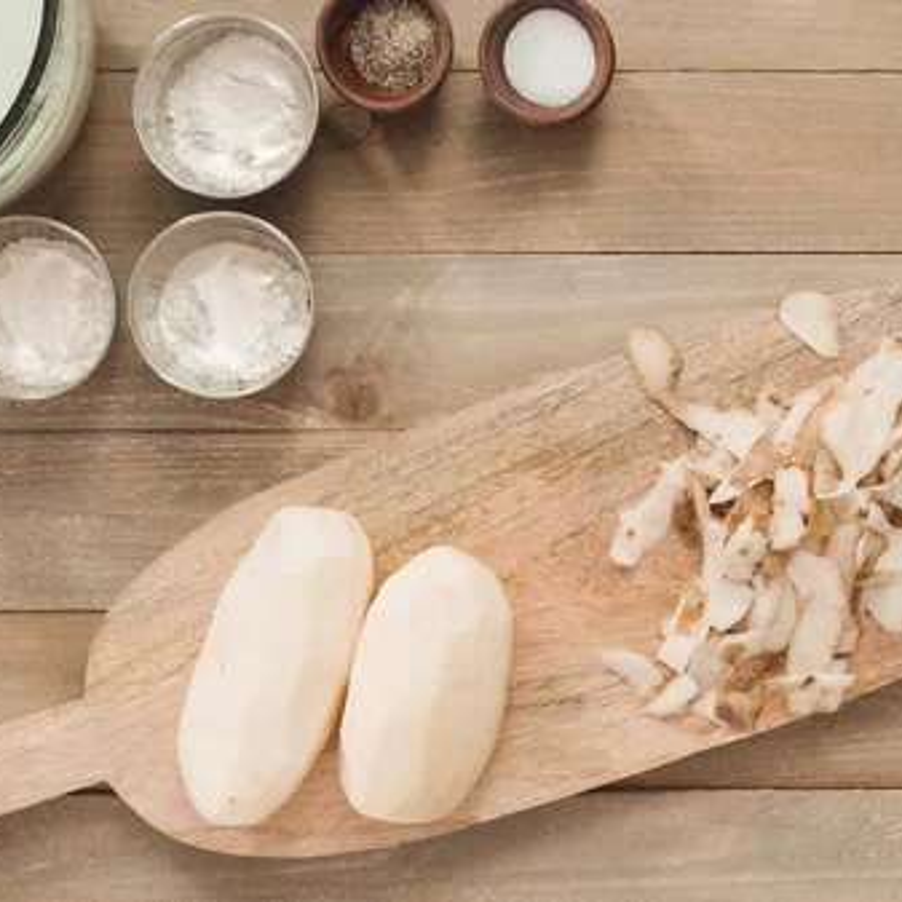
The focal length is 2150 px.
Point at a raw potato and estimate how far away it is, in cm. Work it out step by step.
Pixel: (274, 665)
Endpoints: (218, 823), (330, 512)
Size in the image = sqrt((330 - 218)^2 + (823 - 512)^2) = 331 px
Physical size ≈ 14.5 cm
Distance from the camera = focal length * physical size / size in the image = 2150 * 14.5 / 331 = 94.2 cm
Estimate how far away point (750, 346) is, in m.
0.993
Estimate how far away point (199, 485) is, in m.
1.016
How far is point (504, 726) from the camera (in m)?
0.990
